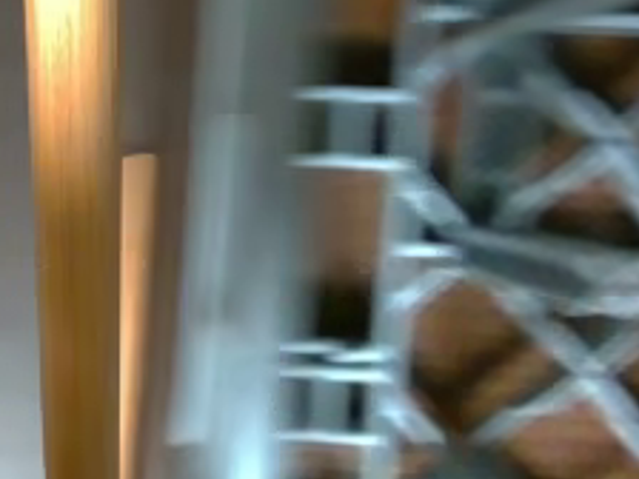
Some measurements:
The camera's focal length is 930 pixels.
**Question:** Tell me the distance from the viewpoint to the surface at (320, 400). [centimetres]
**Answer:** 23.3 centimetres.

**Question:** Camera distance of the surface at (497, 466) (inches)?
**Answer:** 9.7 inches.

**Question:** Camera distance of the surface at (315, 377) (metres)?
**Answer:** 0.233 metres.

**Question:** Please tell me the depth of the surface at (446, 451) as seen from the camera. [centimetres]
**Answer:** 24.3 centimetres.

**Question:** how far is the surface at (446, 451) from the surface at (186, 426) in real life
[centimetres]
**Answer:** 6.5 centimetres.

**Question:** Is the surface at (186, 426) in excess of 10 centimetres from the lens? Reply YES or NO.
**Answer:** YES.

